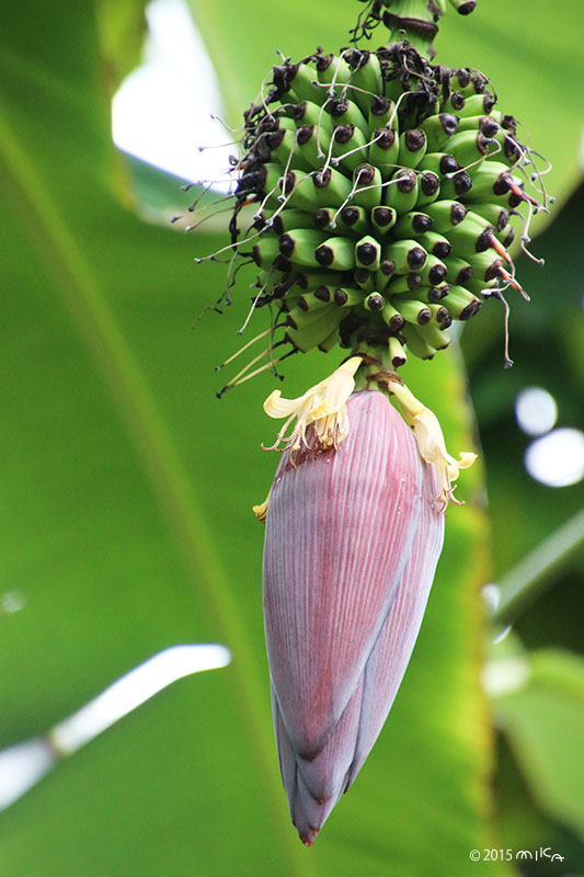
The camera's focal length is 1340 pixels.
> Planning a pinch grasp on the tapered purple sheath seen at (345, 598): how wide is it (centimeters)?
Something like 8.0 cm.
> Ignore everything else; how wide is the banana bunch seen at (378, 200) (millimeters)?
I'd say 167 mm.
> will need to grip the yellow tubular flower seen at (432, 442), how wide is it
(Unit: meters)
Around 0.015 m across.
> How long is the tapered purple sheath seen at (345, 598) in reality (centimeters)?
About 22.9 cm.
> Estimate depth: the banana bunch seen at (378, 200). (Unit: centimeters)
That's 72.2 cm.
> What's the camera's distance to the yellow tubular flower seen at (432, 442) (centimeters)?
About 72.8 cm from the camera.
